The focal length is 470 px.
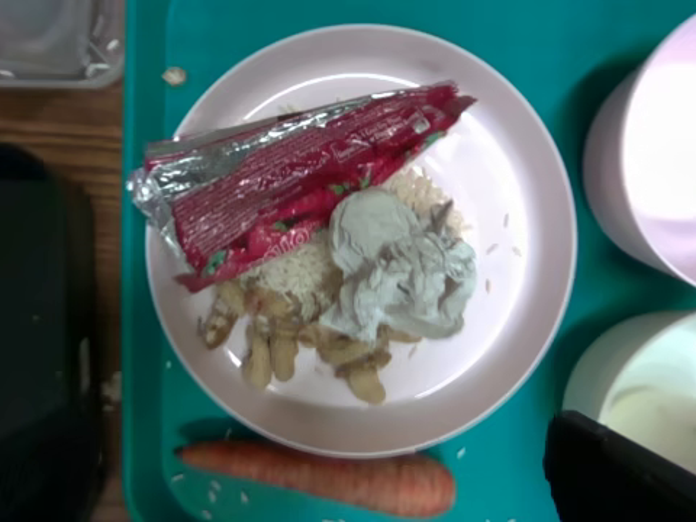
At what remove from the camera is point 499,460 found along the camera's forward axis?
0.239 meters

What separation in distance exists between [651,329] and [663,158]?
8.6 centimetres

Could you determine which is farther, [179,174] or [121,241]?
[121,241]

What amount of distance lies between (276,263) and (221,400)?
65 millimetres

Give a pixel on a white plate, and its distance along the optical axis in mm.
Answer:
(512, 218), 226 mm

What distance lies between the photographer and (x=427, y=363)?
22.9cm

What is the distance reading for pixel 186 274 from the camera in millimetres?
193

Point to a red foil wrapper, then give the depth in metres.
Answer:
[292,173], 0.176 metres

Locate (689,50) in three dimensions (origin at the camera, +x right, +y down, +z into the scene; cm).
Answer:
(14.9, -9.2, 21.3)

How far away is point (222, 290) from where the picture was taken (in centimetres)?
20.9

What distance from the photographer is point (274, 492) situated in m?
0.230

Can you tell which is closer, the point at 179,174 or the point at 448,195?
the point at 179,174

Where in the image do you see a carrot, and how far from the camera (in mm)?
(322, 479), 213 mm

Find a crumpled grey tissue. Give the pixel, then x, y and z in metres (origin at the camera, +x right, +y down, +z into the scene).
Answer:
[402, 276], at (0.019, 0.005, 0.164)

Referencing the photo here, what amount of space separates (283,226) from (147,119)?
8.2 cm

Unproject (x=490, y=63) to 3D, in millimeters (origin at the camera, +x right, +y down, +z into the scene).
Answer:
(67, -93, 224)

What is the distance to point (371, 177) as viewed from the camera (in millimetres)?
188

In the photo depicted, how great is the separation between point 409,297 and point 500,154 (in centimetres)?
9.2

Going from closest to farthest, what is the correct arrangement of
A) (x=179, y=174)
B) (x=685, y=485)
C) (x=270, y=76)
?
(x=685, y=485)
(x=179, y=174)
(x=270, y=76)

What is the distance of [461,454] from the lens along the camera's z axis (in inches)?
9.32

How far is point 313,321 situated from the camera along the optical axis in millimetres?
209
